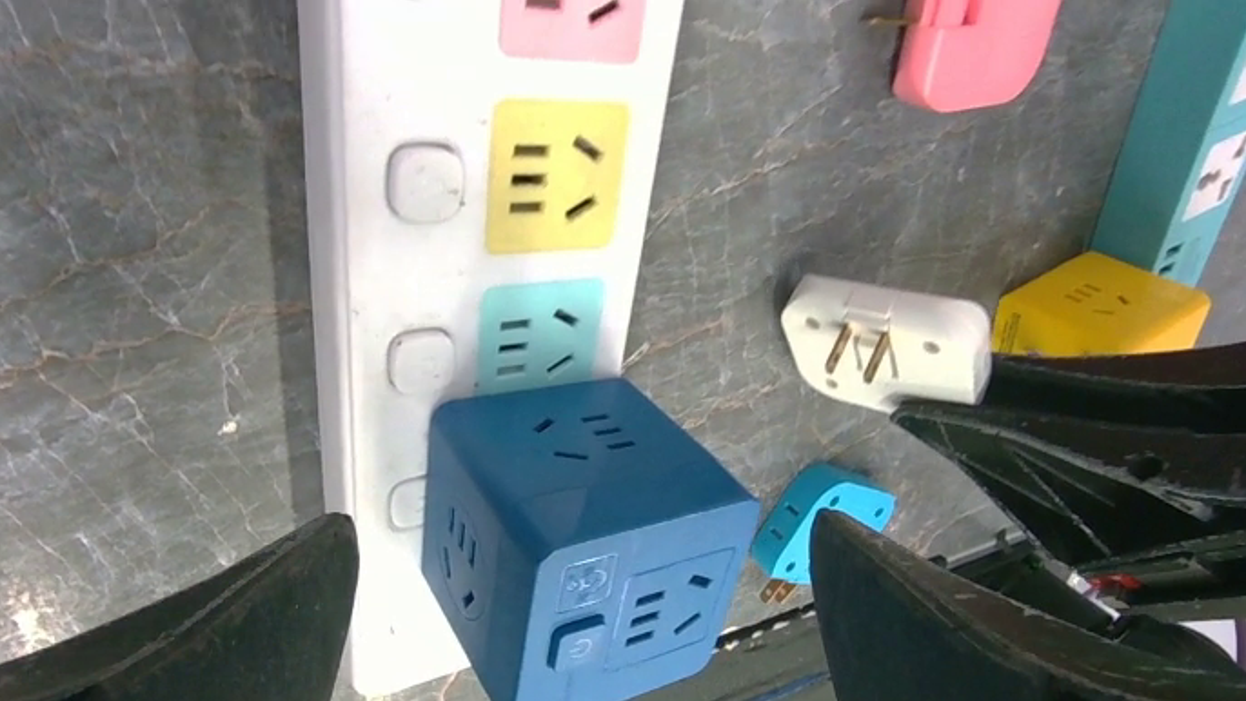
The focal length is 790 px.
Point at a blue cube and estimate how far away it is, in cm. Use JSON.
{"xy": [591, 518], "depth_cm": 16.4}
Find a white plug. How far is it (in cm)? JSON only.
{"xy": [890, 345], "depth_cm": 25.6}
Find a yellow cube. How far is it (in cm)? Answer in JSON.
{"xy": [1099, 309], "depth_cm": 33.2}
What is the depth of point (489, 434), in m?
0.18
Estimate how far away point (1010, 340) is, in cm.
35.7
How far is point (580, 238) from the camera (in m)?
0.19
